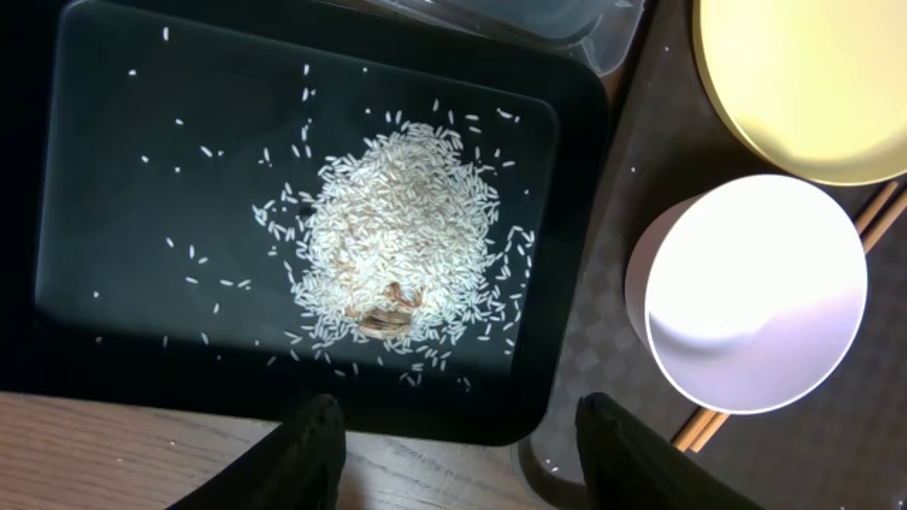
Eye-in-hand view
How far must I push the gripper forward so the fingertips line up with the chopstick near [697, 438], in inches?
5.2 inches forward.

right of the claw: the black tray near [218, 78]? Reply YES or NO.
NO

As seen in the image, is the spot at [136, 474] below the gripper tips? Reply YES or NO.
YES.

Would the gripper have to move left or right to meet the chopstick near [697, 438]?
I'd say right.

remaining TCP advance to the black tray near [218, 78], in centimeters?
Roughly 16.5 centimeters.

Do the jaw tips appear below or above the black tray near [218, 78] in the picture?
In the picture, the jaw tips are below the black tray near [218, 78].

